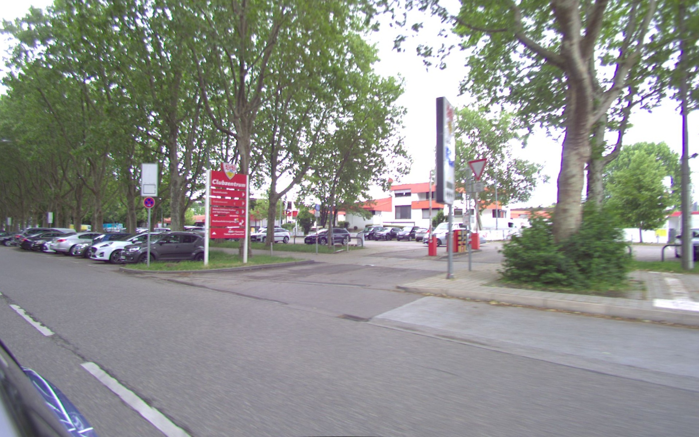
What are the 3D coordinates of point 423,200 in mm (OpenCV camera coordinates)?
(12385, -2460, 56512)

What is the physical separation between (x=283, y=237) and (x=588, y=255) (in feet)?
81.2

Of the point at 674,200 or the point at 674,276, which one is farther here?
the point at 674,200

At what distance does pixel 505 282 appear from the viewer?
948 cm

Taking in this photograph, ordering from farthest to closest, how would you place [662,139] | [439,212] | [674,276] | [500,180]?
[662,139] → [439,212] → [500,180] → [674,276]

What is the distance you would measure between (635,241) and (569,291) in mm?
2126

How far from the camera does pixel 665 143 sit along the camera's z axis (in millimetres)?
61022

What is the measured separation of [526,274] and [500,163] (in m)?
32.8

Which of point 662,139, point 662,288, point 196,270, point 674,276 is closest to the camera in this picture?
point 662,288

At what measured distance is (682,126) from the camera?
12739 mm

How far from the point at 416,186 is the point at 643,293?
160ft

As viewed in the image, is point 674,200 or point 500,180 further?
point 500,180

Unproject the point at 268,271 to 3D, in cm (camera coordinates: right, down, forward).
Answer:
(-286, 201, 1382)

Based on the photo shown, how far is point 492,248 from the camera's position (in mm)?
27061

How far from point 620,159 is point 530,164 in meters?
41.0

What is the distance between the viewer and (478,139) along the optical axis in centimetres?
3767

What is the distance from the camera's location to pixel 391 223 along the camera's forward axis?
58402 mm

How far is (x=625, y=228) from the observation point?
8.71m

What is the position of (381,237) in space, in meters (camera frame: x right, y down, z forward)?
(3.95, 2.14, 38.73)

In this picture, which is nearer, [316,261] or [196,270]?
[196,270]

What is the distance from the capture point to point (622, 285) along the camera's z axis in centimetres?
826

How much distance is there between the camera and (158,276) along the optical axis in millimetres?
12474

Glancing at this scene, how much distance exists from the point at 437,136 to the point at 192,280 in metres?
8.54
